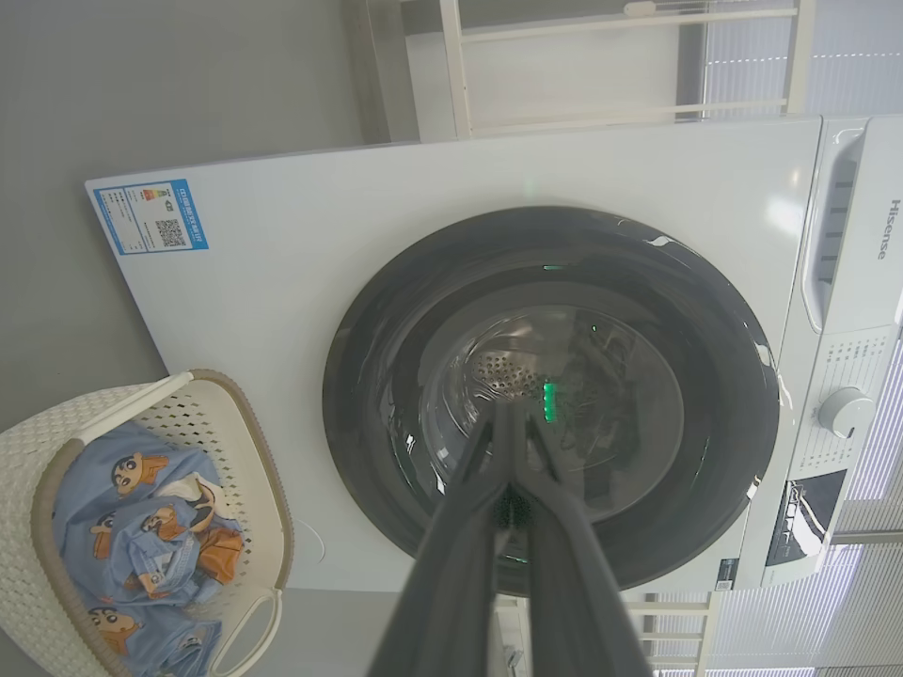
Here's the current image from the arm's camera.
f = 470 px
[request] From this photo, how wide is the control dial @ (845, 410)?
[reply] Looks like 5.1 centimeters.
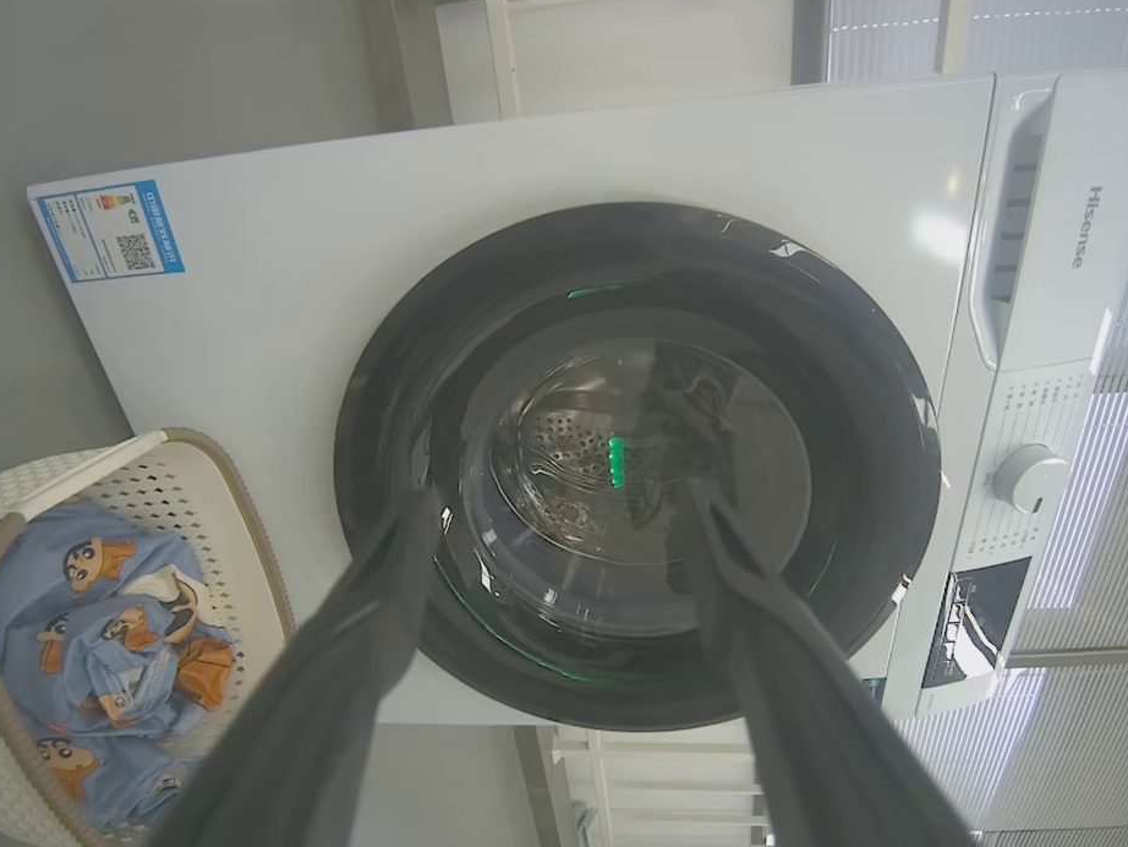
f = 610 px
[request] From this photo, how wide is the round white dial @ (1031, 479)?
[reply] Looks like 5.3 centimeters.
